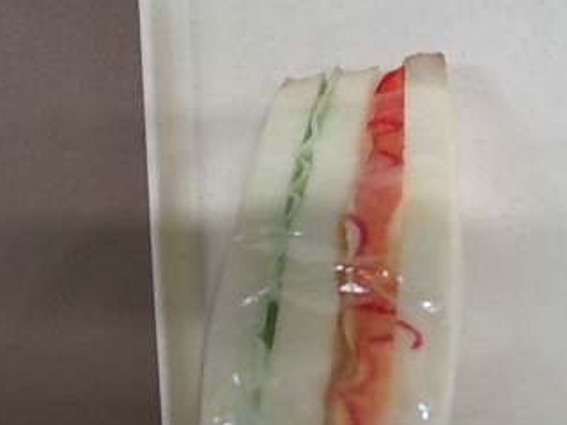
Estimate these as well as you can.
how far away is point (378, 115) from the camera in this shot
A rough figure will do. Looking through the camera, point (378, 115) is about 0.18m away.
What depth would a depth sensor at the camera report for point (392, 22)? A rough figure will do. From where the picture was taken, point (392, 22) is about 0.20m away.
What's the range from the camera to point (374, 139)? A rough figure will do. Seen from the camera, point (374, 139) lies at a depth of 0.17m.
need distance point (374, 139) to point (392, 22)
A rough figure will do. The distance from point (374, 139) to point (392, 22) is 0.05m.
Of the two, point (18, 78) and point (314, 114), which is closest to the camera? The nearer to the camera, of point (18, 78) and point (314, 114), is point (314, 114).
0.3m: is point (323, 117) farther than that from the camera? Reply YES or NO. NO
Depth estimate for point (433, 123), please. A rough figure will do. From the look of it, point (433, 123) is 0.17m from the camera.
